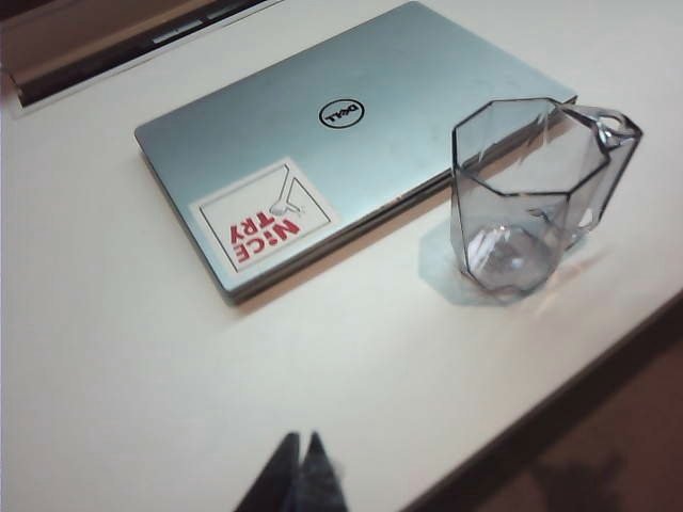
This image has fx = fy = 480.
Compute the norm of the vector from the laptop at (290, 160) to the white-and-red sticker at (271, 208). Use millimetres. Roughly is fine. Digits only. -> 52
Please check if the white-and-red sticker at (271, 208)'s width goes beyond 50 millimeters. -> yes
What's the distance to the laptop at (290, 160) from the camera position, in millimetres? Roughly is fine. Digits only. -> 396
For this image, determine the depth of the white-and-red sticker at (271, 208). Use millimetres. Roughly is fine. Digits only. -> 367
